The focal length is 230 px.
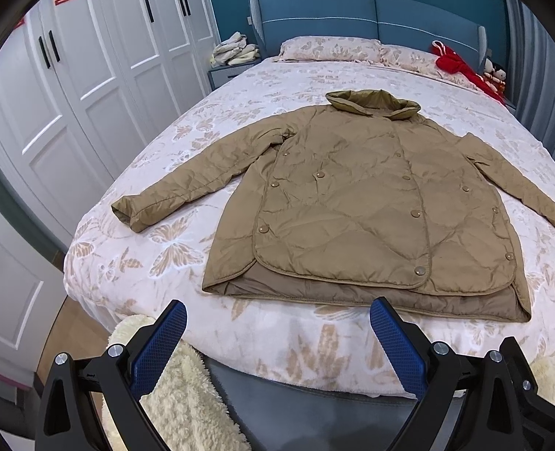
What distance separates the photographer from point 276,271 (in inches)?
10.14

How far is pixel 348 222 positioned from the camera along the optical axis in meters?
0.282

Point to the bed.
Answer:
[138, 263]

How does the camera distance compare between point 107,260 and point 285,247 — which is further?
point 107,260

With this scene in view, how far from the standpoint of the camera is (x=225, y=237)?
1.031ft

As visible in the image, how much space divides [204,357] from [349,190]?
0.315 meters

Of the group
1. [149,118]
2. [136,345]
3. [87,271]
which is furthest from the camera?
[149,118]

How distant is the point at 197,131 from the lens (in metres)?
0.613

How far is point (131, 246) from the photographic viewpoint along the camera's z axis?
345mm

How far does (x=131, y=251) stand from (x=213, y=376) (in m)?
0.251

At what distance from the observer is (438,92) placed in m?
0.749

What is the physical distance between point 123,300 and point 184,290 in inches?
4.75

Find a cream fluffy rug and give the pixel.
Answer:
[182, 402]

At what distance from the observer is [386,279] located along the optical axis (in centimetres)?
21.9

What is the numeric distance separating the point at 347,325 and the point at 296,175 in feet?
0.819

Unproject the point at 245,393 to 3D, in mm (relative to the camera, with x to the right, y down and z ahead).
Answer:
(-40, 204, 220)

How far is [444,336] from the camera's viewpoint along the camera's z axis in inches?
7.68

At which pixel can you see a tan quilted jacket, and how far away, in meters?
[351,209], 0.299 meters

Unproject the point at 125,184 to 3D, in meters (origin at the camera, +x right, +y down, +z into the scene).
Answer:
(-0.396, -0.113, 0.492)

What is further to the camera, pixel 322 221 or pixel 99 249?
pixel 99 249
